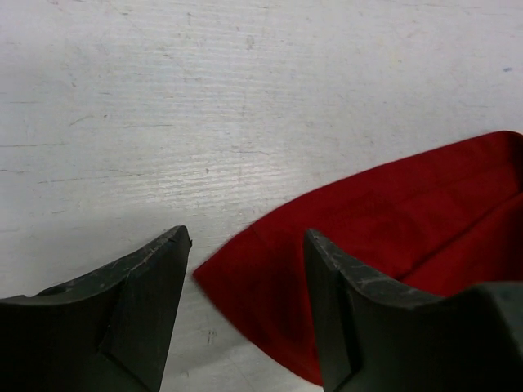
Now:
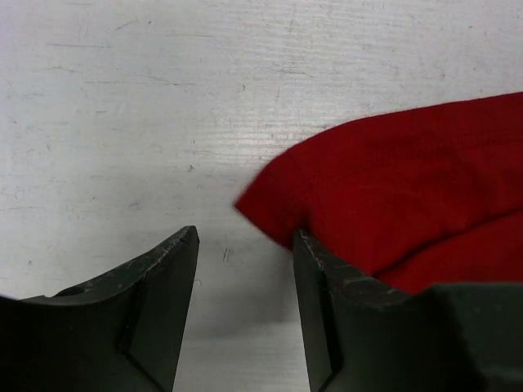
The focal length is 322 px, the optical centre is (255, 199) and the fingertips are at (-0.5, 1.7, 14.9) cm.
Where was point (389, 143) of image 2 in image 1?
[342, 206]
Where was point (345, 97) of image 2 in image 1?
[299, 169]
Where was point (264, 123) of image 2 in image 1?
[230, 202]
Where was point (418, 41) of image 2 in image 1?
[349, 116]
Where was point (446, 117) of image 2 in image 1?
[381, 177]
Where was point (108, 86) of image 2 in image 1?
[64, 184]
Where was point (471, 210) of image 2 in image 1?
[413, 253]
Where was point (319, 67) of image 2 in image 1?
[272, 145]
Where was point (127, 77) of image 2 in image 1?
[86, 173]
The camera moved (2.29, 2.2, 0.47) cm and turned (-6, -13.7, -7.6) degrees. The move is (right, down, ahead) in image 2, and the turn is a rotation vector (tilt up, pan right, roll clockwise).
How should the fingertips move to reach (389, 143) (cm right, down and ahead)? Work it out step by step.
Match in image 1: (342, 206)
Lens distortion: small
With the camera's turn undone = (342, 206) rotated by (6, 13.7, 7.6) degrees = (433, 189)
Shift in y = 189 - 143 = 46 px
Pixels from centre = 189 - 199 = -10 px
Depth = (focal length * move down - pixels from centre * move ahead) / shift = (322 * 2.2 - (-10) * 0.47) / 46 = (708.4 - (-4.7)) / 46 = 713.1 / 46 = 15.5 cm
Right of the camera = (x - centre x) * depth / focal length = (389 - 255) * 15.5 / 322 = 6.5 cm
Down from the camera = (y - centre y) * depth / focal length = (143 - 199) * 15.5 / 322 = -2.7 cm
Offset = (right, down, depth) - fingertips = (6.5, -2.7, 15.5) - (-0.5, 1.7, 14.9) = (7.0, -4.4, 0.6) cm
If I closed now, would that point be between the fingertips? no
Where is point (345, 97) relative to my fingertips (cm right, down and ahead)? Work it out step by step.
Match in image 1: (299, 169)
Lens distortion: small
With the camera's turn undone = (299, 169) rotated by (6, 13.7, 7.6) degrees = (389, 143)
Shift in y = 143 - 97 = 46 px
Pixels from centre = 143 - 199 = -56 px
Depth = (focal length * move down - pixels from centre * move ahead) / shift = (322 * 2.2 - (-56) * 0.47) / 46 = (708.4 - (-26.32)) / 46 = 734.72 / 46 = 16.0 cm
Right of the camera = (x - centre x) * depth / focal length = (345 - 255) * 16.0 / 322 = 4.5 cm
Down from the camera = (y - centre y) * depth / focal length = (97 - 199) * 16.0 / 322 = -5.1 cm
Offset = (right, down, depth) - fingertips = (4.5, -5.1, 16.0) - (-0.5, 1.7, 14.9) = (5.0, -6.8, 1.1) cm
If I closed now, would that point be between the fingertips? no
